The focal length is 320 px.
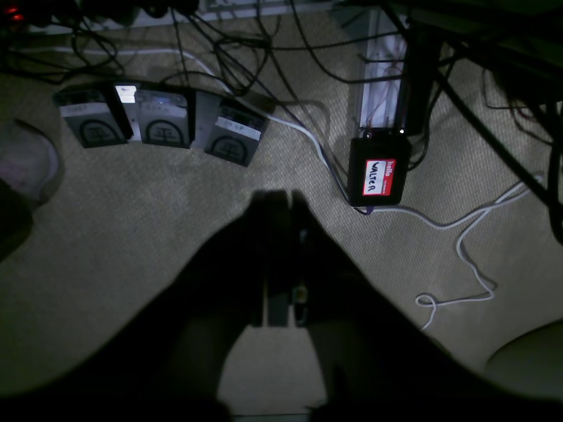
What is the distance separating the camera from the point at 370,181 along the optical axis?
59.3 cm

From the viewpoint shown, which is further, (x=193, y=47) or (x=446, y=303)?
(x=446, y=303)

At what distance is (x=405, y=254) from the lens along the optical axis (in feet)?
2.55

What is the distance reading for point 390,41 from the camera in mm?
491

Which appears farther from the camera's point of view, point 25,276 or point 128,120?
point 25,276

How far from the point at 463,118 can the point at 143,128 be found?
57.7cm

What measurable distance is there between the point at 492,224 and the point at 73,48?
901mm

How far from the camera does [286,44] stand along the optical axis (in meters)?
0.52

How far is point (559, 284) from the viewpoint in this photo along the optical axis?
81.7cm

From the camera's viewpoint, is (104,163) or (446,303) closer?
(104,163)

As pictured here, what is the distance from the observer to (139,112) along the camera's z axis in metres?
0.55

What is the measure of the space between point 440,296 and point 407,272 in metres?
0.14

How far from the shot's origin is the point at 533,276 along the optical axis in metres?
0.81

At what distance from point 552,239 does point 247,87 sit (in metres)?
0.76

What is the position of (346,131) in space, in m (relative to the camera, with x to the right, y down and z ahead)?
(0.121, -0.148, 0.598)

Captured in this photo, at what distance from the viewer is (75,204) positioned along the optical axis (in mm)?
681

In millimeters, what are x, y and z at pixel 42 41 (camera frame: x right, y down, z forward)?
(-394, -280, 512)

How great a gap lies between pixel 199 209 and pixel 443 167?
0.51 m

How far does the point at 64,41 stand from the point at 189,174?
29.8cm

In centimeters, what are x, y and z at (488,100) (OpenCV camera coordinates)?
(37.3, -19.9, 58.2)

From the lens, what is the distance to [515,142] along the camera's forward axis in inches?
24.58
